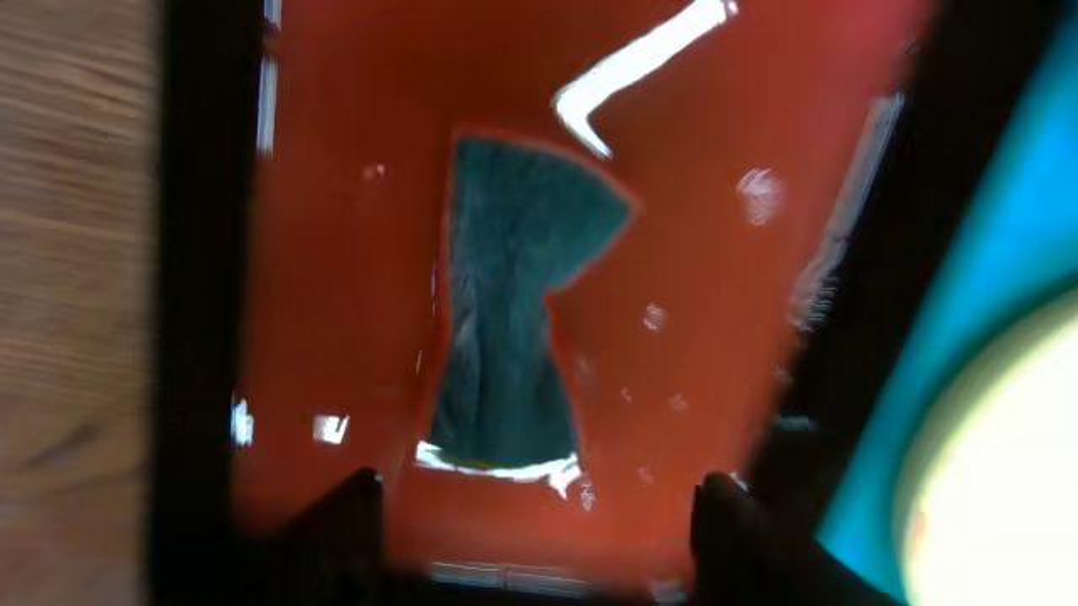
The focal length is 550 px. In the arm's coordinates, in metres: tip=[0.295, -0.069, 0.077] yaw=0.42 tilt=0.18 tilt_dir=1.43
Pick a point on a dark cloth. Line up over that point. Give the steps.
Dark cloth: at (507, 320)
Where the gripper would land: (518, 361)
Offset right in the image ~ -0.004 m
Offset up in the image ~ 0.011 m
Image right, in the arm's axes = (cos(yaw), sin(yaw)) = (cos(0.42), sin(0.42)) = (0.913, 0.408)
Image up, in the arm's axes = (-sin(yaw), cos(yaw)) = (-0.408, 0.913)
Move = offset right * image right + offset up * image up = -0.004 * (0.913, 0.408) + 0.011 * (-0.408, 0.913) = (-0.008, 0.008) m
Target = tip + move = (0.295, -0.069) + (-0.008, 0.008) = (0.287, -0.061) m
Length of the move = sqrt((-0.008)**2 + 0.008**2) = 0.011 m
Lined up to begin with (within 0.02 m)? 0.011 < 0.02, so yes
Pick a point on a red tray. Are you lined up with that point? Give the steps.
Red tray: at (708, 339)
Where the gripper would land: (518, 361)
Offset right in the image ~ 0.061 m
Offset up in the image ~ -0.002 m
Image right, in the arm's axes = (cos(yaw), sin(yaw)) = (cos(0.42), sin(0.42)) = (0.913, 0.408)
Image up, in the arm's axes = (-sin(yaw), cos(yaw)) = (-0.408, 0.913)
Move = offset right * image right + offset up * image up = 0.061 * (0.913, 0.408) + (-0.002) * (-0.408, 0.913) = (0.057, 0.023) m
Target = tip + move = (0.295, -0.069) + (0.057, 0.023) = (0.352, -0.046) m
Length of the move = sqrt(0.057**2 + 0.023**2) = 0.061 m
Lined up (within 0.02 m)? 0.061 >= 0.02, so no
